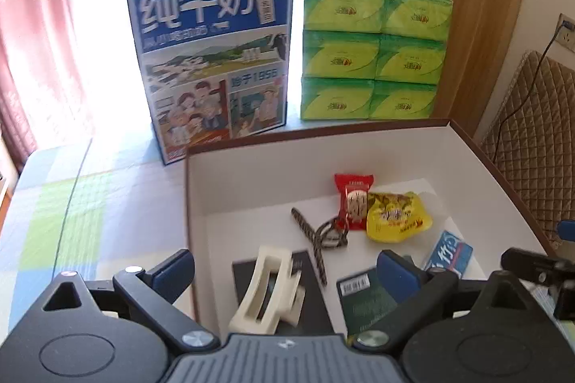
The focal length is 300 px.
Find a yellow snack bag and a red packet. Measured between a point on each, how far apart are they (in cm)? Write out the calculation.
Yellow snack bag: at (395, 216), depth ≈ 35.0 cm
Red packet: at (353, 187), depth ≈ 36.9 cm
Difference in the image plane ≈ 6.2 cm
Depth difference = 36.9 - 35.0 = 1.9 cm
Distance = √(difference in the image plane² + depth difference²) = √(6.2² + 1.9²) = 6.5 cm
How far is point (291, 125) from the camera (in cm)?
52.0
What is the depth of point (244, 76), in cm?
41.0
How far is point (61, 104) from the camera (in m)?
1.086
